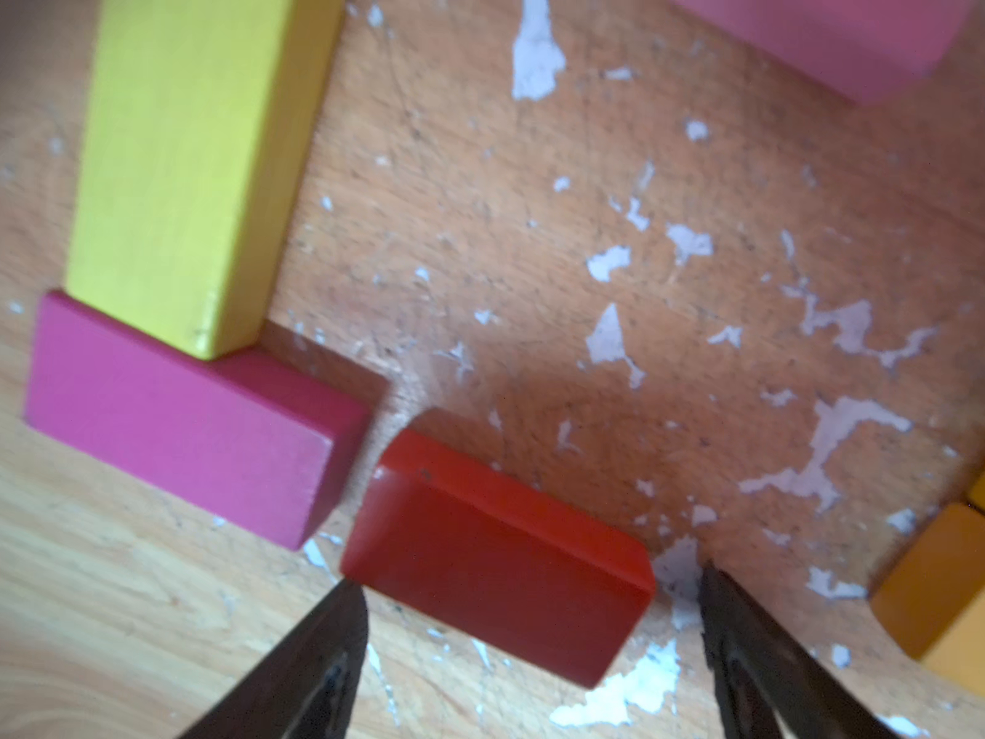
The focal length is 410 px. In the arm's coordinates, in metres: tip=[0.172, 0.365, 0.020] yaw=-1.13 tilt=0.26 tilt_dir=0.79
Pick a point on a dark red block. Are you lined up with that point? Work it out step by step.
Dark red block: pixel (500, 557)
Spot straight below the gripper: (536, 597)
Gap right in the image ≈ -0.007 m
Gap up in the image ≈ 0.016 m
Image right, in the arm's axes = (cos(yaw), sin(yaw)) = (cos(-1.13), sin(-1.13)) = (0.427, -0.904)
Image up, in the arm's axes = (-sin(yaw), cos(yaw)) = (0.904, 0.427)
Move = gap right × image right + gap up × image up = -0.007 × (0.427, -0.904) + 0.016 × (0.904, 0.427) = (0.011, 0.013) m
New position = tip + move = (0.172, 0.365) + (0.011, 0.013) = (0.183, 0.378) m
Distance to move = √(0.011² + 0.013²) = 0.017 m
Lined up (within 0.02 m)? 0.017 < 0.02, so yes
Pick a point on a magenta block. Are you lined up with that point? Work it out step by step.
Magenta block: pixel (193, 415)
Spot straight below the gripper: (536, 597)
Gap right in the image ≈ -0.065 m
Gap up in the image ≈ 0.042 m
Image right, in the arm's axes = (cos(yaw), sin(yaw)) = (cos(-1.13), sin(-1.13)) = (0.427, -0.904)
Image up, in the arm's axes = (-sin(yaw), cos(yaw)) = (0.904, 0.427)
Move = gap right × image right + gap up × image up = -0.065 × (0.427, -0.904) + 0.042 × (0.904, 0.427) = (0.010, 0.077) m
New position = tip + move = (0.172, 0.365) + (0.010, 0.077) = (0.182, 0.442) m
Distance to move = √(0.010² + 0.077²) = 0.078 m
Lined up (within 0.02 m)? 0.078 ≥ 0.02, so no
